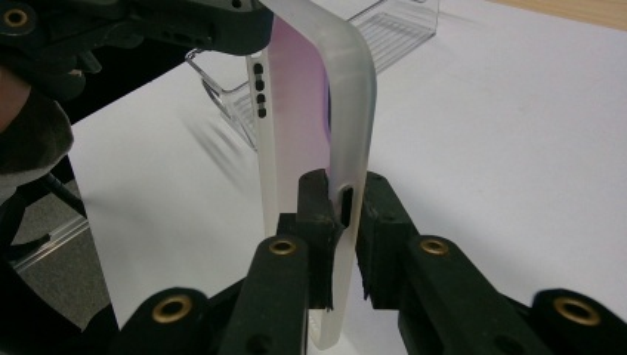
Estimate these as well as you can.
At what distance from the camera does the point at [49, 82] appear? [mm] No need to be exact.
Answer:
160
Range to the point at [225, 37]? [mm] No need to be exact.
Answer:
100
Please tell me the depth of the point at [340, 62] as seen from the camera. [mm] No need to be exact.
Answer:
69
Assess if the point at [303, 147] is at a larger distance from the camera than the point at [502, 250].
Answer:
No.
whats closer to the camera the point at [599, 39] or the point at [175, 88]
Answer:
point at [599, 39]
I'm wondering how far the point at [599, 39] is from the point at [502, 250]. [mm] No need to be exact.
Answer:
251
